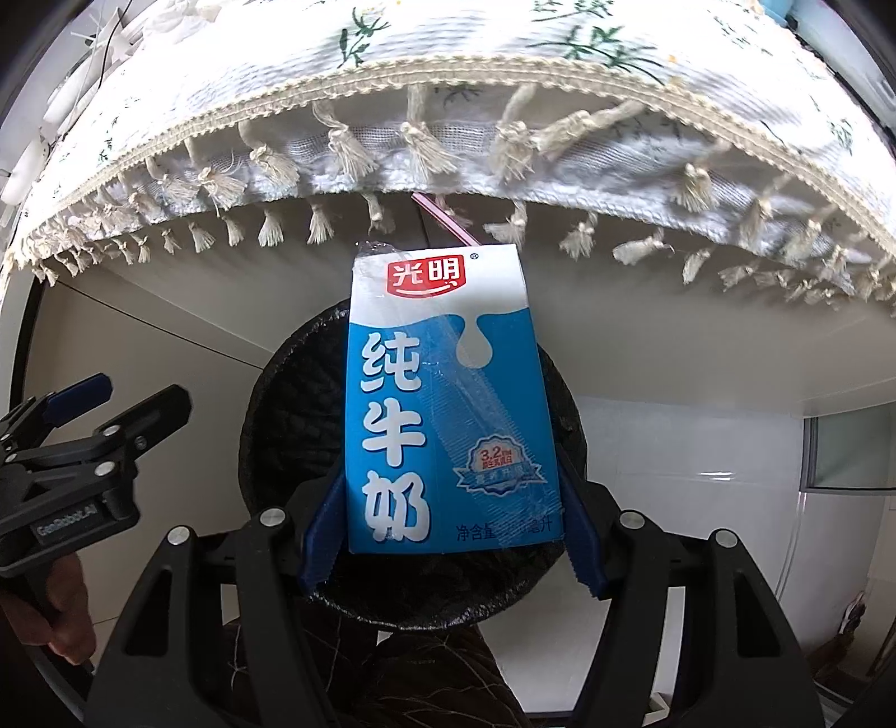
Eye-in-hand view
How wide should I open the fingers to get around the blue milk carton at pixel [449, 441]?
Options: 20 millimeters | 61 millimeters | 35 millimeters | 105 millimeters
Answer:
61 millimeters
